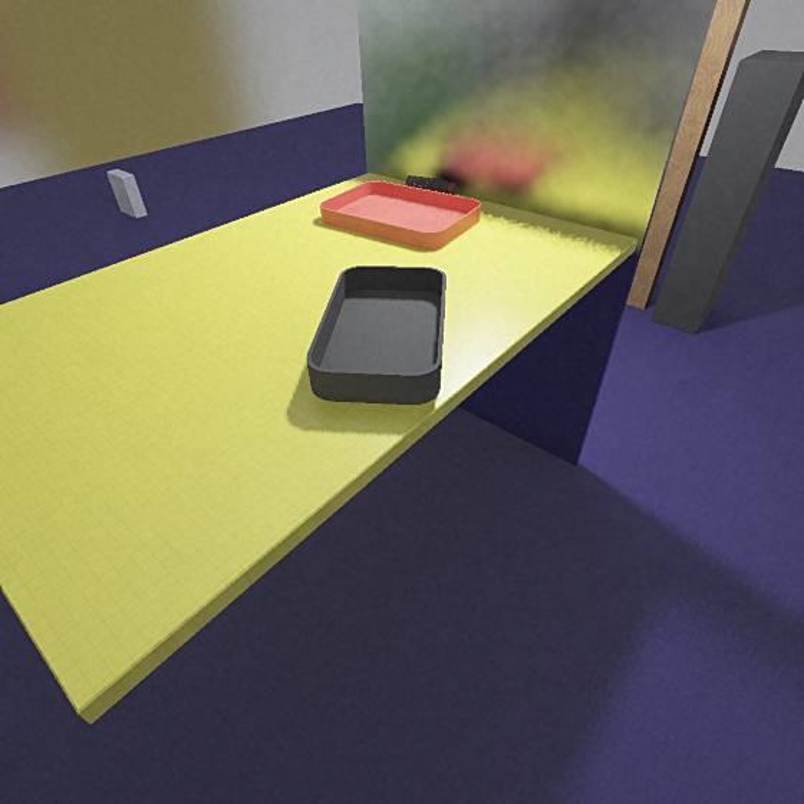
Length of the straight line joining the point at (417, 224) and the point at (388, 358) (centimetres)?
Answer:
55.7 cm.
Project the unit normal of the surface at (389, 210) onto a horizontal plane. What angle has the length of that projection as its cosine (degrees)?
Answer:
90°.
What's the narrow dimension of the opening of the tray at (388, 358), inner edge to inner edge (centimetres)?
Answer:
18.1 cm.
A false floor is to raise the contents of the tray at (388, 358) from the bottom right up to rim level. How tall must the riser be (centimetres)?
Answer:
4.7 cm.
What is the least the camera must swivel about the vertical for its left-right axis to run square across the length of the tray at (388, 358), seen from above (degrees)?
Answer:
6°.
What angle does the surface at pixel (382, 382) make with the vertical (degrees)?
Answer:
1°.
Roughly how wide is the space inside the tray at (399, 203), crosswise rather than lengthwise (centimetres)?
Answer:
23.4 cm.
